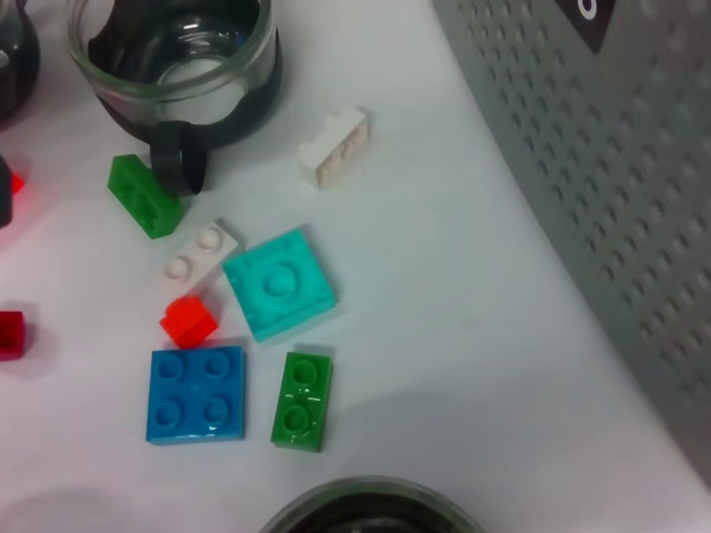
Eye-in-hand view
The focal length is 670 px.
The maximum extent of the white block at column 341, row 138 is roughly 34 mm.
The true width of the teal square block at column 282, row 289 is 31 mm.
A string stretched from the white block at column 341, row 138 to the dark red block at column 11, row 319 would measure 137 mm.
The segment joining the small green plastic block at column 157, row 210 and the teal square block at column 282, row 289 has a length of 56 mm.
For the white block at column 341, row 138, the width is 16 mm.
